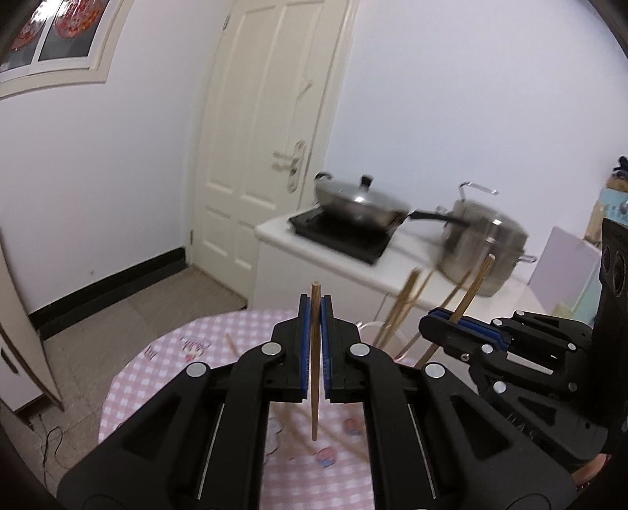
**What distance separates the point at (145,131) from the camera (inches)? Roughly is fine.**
about 41 in

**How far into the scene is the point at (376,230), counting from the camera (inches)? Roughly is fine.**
about 28 in

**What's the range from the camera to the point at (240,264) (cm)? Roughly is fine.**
about 146 cm

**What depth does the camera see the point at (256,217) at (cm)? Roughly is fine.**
about 130 cm

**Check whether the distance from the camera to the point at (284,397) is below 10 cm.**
yes

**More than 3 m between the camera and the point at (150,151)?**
no

